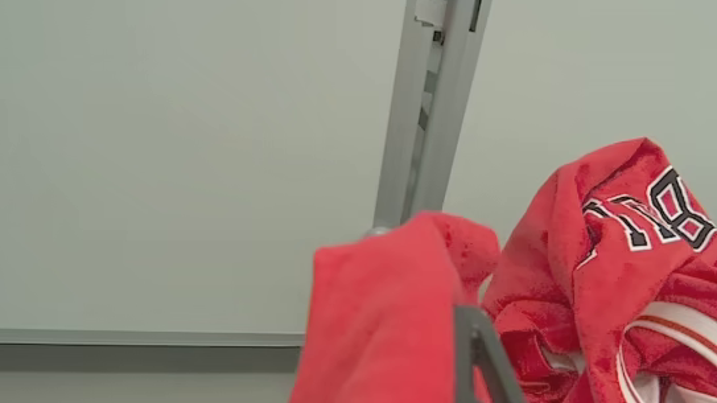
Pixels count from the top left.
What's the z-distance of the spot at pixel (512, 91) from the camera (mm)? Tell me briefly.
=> The depth of the spot at pixel (512, 91) is 724 mm.
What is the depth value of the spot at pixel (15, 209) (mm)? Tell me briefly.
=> Along the camera's viewing axis, the spot at pixel (15, 209) is 718 mm out.
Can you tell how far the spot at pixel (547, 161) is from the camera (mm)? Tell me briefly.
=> From where the picture was taken, the spot at pixel (547, 161) is about 761 mm away.
